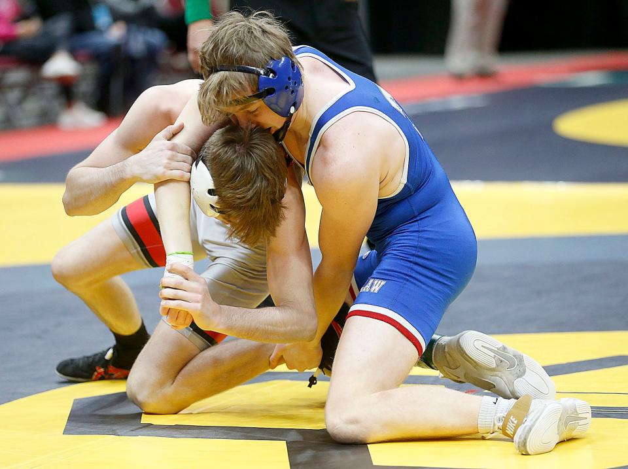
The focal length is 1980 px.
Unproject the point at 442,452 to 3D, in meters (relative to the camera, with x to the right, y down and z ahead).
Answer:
(0.33, 0.56, 5.11)

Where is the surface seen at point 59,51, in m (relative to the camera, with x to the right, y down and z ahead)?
(-2.49, -1.79, 19.36)

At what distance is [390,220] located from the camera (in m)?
5.82

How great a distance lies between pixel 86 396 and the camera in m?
6.51

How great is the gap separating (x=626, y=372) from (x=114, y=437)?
1752 mm

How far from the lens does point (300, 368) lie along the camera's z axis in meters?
5.96

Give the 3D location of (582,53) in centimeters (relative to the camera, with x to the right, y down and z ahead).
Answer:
(445, -300, 3281)

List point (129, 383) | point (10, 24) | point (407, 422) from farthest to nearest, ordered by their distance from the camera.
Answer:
point (10, 24)
point (129, 383)
point (407, 422)

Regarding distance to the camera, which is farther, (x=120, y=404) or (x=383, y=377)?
(x=120, y=404)

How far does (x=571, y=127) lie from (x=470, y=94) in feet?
17.3

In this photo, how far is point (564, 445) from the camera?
5.19 meters

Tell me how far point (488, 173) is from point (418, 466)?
29.2 feet

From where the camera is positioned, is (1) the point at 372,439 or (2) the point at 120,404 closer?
(1) the point at 372,439

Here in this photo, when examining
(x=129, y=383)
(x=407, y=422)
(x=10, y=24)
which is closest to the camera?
(x=407, y=422)

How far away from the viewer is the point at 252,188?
5.25 meters

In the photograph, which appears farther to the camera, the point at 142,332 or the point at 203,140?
the point at 142,332

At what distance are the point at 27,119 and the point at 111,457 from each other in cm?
1656

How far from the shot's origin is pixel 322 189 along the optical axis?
536 cm

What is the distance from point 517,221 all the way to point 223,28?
5.77 metres

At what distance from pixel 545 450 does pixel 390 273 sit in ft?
2.81

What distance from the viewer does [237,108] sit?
5289mm

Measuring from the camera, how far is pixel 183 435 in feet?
18.4

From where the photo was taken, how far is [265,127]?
542 cm
